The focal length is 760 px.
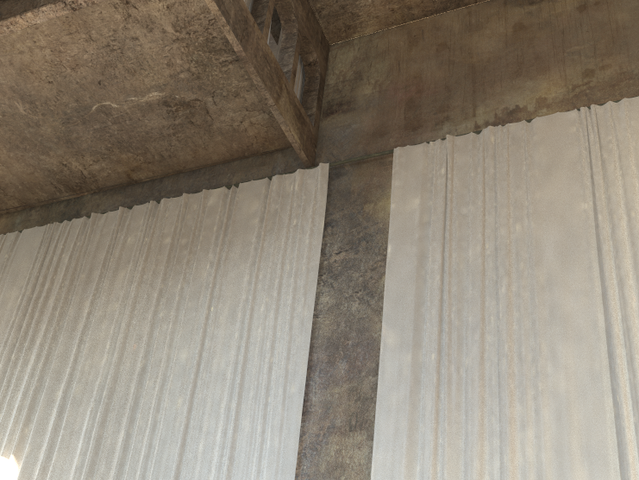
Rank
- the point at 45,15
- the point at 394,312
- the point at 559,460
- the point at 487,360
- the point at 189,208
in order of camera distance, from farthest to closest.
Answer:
1. the point at 189,208
2. the point at 45,15
3. the point at 394,312
4. the point at 487,360
5. the point at 559,460

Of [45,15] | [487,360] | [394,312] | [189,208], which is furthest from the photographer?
[189,208]

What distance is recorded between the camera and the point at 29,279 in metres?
12.4

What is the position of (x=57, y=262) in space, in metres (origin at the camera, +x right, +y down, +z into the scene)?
(-4.23, 0.36, 12.30)

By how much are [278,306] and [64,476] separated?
357 cm

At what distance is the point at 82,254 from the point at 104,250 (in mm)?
452

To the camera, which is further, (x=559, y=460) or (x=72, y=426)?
(x=72, y=426)

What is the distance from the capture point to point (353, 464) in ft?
27.3

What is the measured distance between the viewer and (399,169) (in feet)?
34.6

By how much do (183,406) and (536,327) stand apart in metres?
4.50

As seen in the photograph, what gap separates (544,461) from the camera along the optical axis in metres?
7.34

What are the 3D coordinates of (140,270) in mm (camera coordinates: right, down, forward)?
(-2664, 463, 11346)

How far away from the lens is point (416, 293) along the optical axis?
917 cm

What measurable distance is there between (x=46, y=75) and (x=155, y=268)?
3.15m

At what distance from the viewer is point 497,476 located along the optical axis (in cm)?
748

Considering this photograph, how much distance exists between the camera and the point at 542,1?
11.7 meters

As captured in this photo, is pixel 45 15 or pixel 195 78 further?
pixel 195 78

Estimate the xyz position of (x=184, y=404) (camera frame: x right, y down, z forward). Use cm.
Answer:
(-174, 211, 960)

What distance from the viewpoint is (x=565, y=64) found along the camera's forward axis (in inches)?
422

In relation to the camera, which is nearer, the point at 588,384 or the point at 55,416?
the point at 588,384

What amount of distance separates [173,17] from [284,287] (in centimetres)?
380

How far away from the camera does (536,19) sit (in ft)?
37.7

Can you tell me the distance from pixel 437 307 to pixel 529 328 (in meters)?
1.11
